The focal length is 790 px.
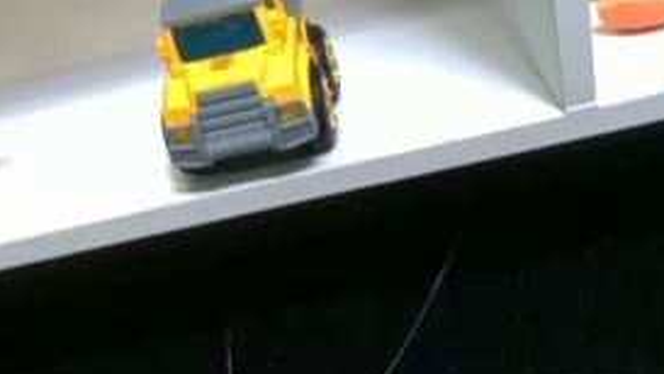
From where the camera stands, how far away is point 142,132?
1.232ft

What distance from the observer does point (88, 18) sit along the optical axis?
0.473 metres

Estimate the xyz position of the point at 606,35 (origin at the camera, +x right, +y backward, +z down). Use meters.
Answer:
(0.116, -0.332, -0.064)

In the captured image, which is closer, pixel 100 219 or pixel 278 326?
pixel 100 219

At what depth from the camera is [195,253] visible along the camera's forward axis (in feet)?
1.500

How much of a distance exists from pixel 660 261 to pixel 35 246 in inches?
10.62

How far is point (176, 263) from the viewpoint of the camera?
0.454 metres

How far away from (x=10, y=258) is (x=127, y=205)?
2.03 inches

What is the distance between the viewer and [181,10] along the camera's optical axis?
0.296m

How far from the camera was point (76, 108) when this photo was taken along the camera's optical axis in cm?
42.6

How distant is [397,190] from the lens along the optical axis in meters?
0.466

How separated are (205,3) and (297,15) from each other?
0.044 meters

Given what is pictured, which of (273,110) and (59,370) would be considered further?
(59,370)

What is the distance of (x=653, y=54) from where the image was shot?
31.0cm

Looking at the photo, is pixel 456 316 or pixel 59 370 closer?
pixel 456 316

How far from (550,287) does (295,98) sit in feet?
0.506

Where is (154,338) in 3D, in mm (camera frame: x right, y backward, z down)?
(-88, -395, 77)

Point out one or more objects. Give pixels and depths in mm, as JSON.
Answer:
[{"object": "truck", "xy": [244, 59], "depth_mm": 294}]
